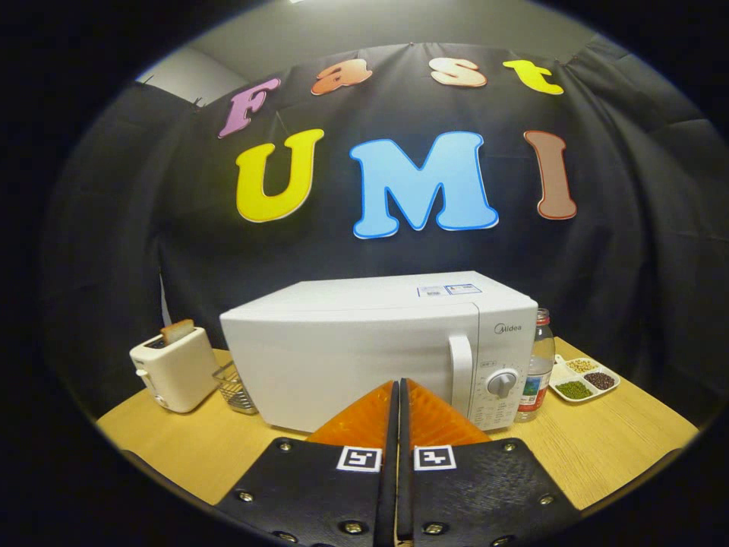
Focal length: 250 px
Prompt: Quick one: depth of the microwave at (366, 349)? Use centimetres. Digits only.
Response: 25.3

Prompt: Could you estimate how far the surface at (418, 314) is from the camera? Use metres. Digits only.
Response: 0.240

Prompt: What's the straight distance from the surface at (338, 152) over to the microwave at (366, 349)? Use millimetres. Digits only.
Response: 580

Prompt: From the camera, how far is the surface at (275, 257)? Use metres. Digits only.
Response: 0.653

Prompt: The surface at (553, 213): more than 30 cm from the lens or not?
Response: yep

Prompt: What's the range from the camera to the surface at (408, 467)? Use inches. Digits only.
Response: 2.2

